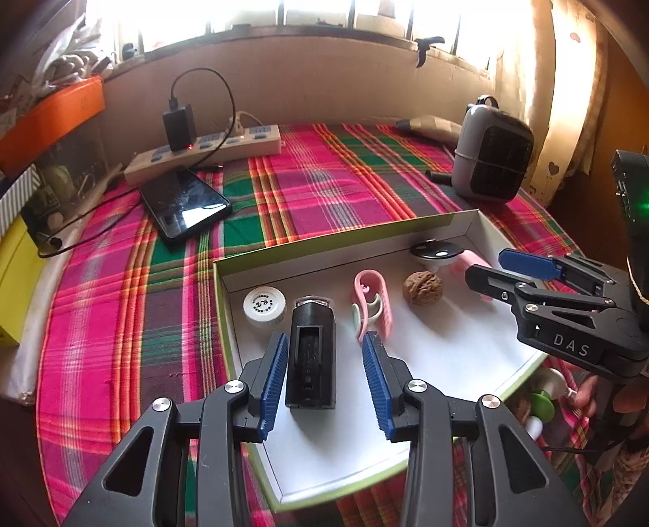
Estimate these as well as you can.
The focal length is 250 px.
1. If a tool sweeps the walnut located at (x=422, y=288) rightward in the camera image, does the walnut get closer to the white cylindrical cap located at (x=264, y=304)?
No.
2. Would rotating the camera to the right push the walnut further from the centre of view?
No.
